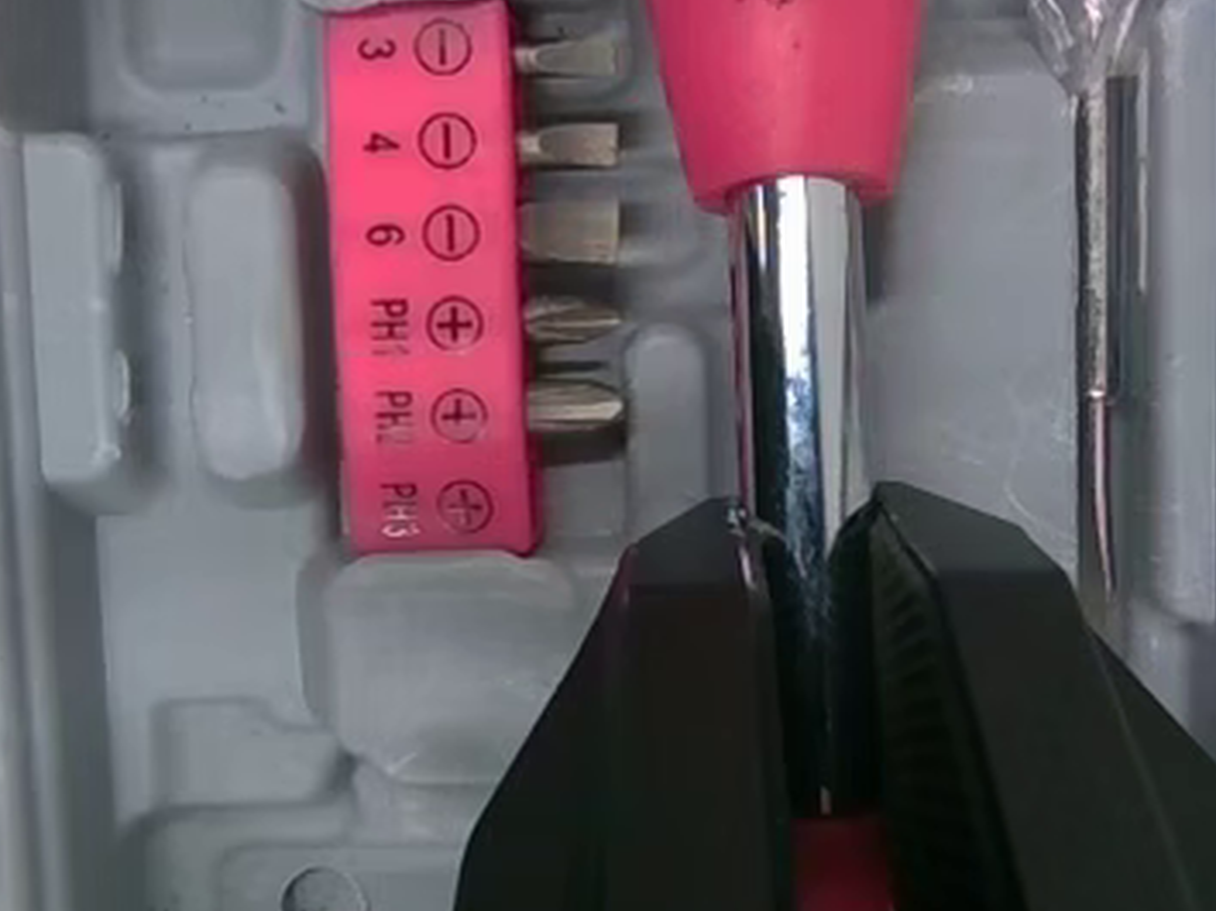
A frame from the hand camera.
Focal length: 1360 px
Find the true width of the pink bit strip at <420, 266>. 1.7 cm
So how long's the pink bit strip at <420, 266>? 4.8 cm
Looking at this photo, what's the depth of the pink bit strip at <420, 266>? 11.9 cm
